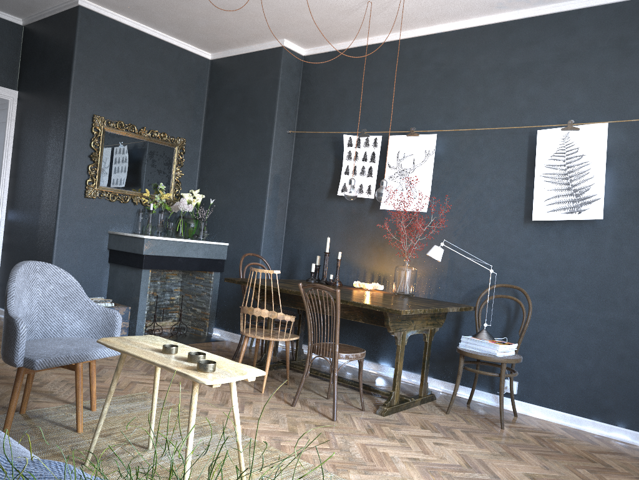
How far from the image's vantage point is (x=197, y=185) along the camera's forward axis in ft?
20.0

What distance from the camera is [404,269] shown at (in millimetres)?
4379

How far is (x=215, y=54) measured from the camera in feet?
19.7

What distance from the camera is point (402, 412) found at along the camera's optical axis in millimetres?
3713

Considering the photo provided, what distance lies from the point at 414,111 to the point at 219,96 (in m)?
2.27

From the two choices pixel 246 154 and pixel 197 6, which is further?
pixel 246 154

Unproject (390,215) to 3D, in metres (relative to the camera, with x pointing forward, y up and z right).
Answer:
(4.87, 0.29, 0.62)

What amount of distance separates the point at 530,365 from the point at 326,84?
3.18 m

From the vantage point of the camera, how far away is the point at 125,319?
490cm

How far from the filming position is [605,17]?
3.87 meters

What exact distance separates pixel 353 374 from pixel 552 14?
3199mm

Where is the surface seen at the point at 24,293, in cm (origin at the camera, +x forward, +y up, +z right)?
(283, -23, -151)

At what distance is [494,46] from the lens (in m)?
4.37

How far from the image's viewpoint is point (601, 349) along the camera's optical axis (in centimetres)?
376

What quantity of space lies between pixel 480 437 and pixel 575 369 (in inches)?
38.4

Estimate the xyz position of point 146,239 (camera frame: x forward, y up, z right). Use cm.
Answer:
(498, 9, -156)

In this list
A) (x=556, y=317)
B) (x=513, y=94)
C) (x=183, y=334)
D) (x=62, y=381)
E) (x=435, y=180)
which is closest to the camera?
(x=62, y=381)

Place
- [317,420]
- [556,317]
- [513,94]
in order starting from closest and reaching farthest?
1. [317,420]
2. [556,317]
3. [513,94]

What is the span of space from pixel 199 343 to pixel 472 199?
2828 mm

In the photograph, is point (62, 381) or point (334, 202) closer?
point (62, 381)

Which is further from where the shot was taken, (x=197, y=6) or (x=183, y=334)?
(x=183, y=334)

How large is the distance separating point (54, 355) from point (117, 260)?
2756 mm

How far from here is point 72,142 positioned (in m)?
4.99
